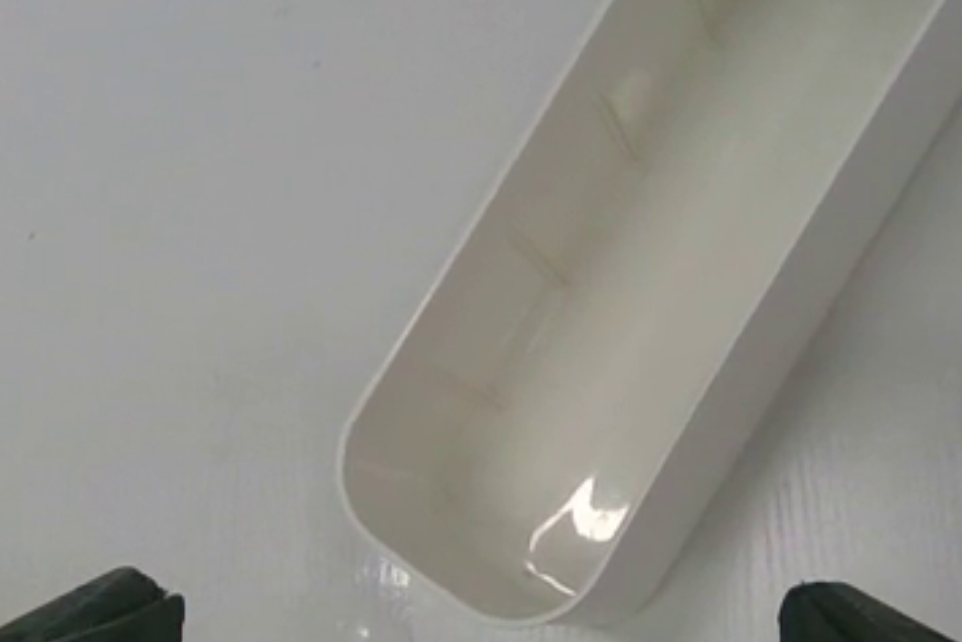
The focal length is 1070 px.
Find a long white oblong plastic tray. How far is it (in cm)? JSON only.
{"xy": [745, 112], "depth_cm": 40.4}
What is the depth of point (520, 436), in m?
0.416
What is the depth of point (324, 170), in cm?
47.7
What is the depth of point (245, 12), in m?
0.513
